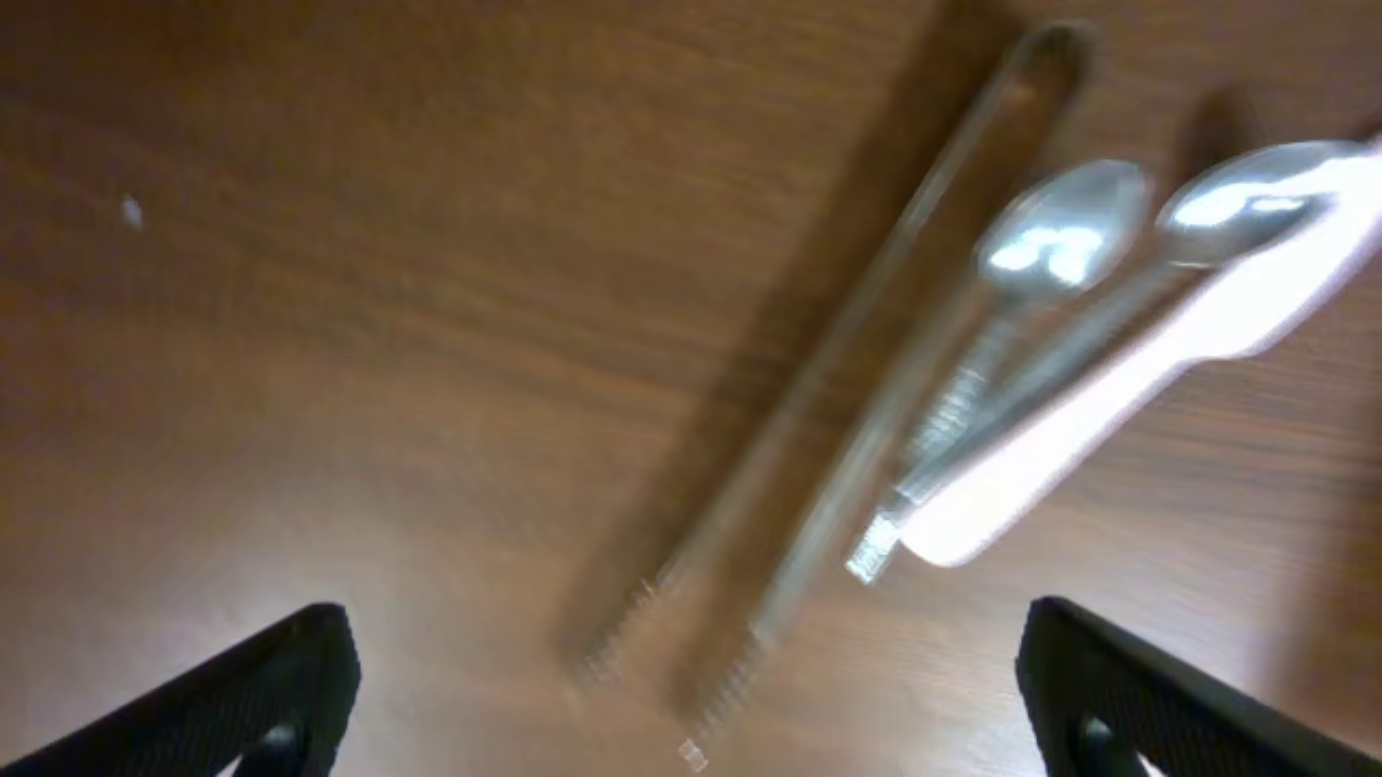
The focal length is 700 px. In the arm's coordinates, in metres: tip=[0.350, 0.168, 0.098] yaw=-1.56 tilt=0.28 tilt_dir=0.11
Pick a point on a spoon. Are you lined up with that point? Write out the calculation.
Spoon: at (1255, 214)
Going straight down, the gripper lands at: (700, 440)
Gap right in the picture ≈ 0.143 m
Gap up in the picture ≈ 0.064 m
Picture right, in the arm's axes = (cos(yaw), sin(yaw)) = (cos(-1.56), sin(-1.56)) = (0.011, -1.000)
Picture up, in the arm's axes = (-sin(yaw), cos(yaw)) = (1.000, 0.011)
Move = gap right * picture right + gap up * picture up = 0.143 * (0.011, -1.000) + 0.064 * (1.000, 0.011) = (0.066, -0.142) m
New position = tip + move = (0.350, 0.168) + (0.066, -0.142) = (0.416, 0.026) m
Distance to move = sqrt(0.066^2 + (-0.142)^2) = 0.157 m
Lined up (within 0.02 m)? 0.157 >= 0.02, so no
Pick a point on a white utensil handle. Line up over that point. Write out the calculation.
White utensil handle: at (1000, 484)
Going straight down, the gripper lands at: (700, 440)
Gap right in the picture ≈ 0.088 m
Gap up in the picture ≈ -0.012 m
Picture right, in the arm's axes = (cos(yaw), sin(yaw)) = (cos(-1.56), sin(-1.56)) = (0.011, -1.000)
Picture up, in the arm's axes = (-sin(yaw), cos(yaw)) = (1.000, 0.011)
Move = gap right * picture right + gap up * picture up = 0.088 * (0.011, -1.000) + (-0.012) * (1.000, 0.011) = (-0.011, -0.088) m
New position = tip + move = (0.350, 0.168) + (-0.011, -0.088) = (0.339, 0.080) m
Distance to move = sqrt((-0.011)^2 + (-0.088)^2) = 0.089 m
Lined up before moving (within 0.02 m)? 0.089 >= 0.02, so no
